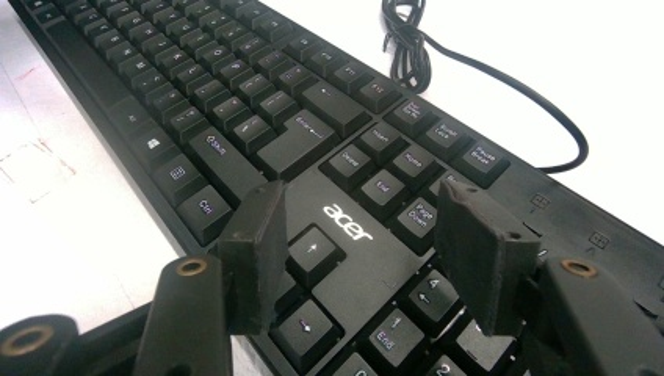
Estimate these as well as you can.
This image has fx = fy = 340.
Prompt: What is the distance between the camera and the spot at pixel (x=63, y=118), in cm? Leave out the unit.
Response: 19.9

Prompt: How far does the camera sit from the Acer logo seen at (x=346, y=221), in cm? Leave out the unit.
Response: 13.4

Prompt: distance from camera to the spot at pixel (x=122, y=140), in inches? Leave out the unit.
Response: 6.5

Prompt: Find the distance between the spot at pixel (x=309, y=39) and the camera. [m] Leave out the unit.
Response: 0.195

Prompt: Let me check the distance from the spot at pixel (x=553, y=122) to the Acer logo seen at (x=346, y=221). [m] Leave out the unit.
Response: 0.133

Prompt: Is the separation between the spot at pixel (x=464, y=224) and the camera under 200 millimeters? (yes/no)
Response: Yes.

